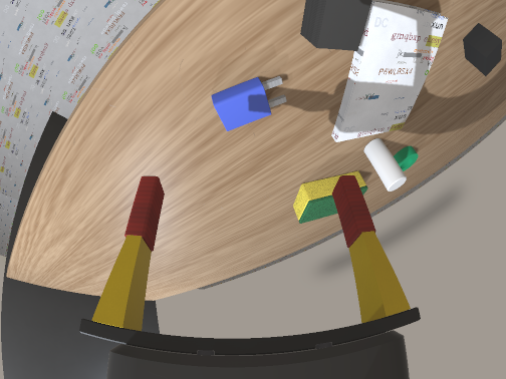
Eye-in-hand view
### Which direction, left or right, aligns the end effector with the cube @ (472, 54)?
right

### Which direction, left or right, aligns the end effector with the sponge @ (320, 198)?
right

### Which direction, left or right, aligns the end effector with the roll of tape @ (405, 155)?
right

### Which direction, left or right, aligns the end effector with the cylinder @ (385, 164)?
right

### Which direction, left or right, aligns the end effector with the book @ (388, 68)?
right

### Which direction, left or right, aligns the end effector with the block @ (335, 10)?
right

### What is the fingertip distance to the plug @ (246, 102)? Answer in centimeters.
10

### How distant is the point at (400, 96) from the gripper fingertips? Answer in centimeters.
25

